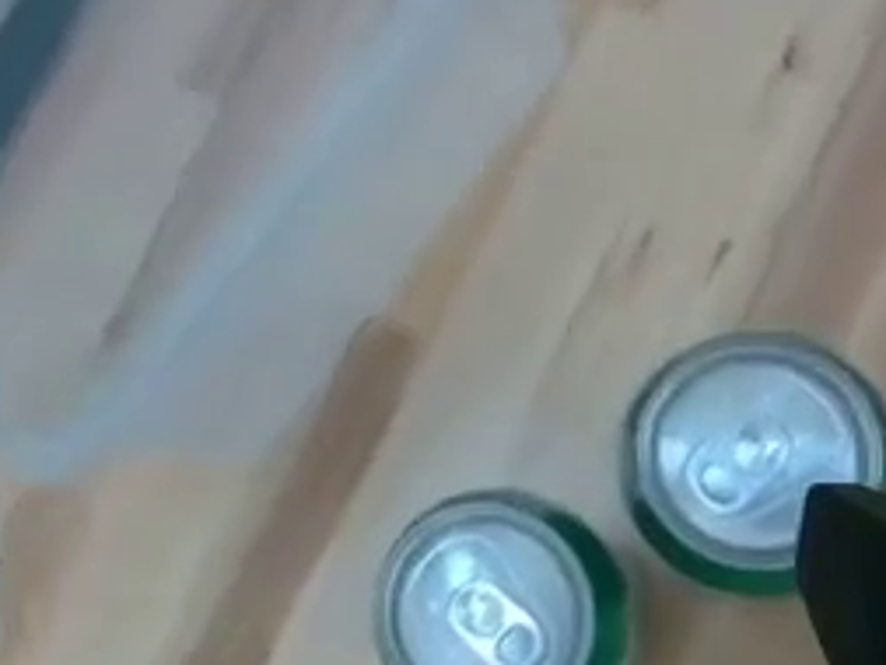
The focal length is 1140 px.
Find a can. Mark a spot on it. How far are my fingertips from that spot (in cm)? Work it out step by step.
Where the fingertips would meet: at (406, 538), depth ~ 11.0 cm
Can: at (506, 596), depth ~ 27.5 cm
Forward = object depth - fingertip depth = 27.5 - 11.0 = 16.5 cm
Right of the fingertips ~ 3.9 cm
Down from the fingertips ~ 4.3 cm
Straight-line distance = sqrt(forward**2 + right**2 + down**2) = sqrt(16.5**2 + 3.9**2 + 4.3**2) = 17.5 cm
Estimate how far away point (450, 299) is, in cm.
42.5
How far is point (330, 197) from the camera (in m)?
0.33
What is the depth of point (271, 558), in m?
0.43
